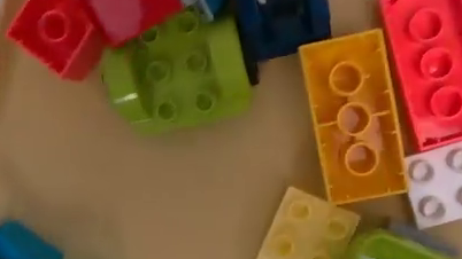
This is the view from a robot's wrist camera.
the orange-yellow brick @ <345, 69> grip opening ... 3.2 cm
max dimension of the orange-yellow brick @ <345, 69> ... 6.4 cm
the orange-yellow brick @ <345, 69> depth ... 18.1 cm
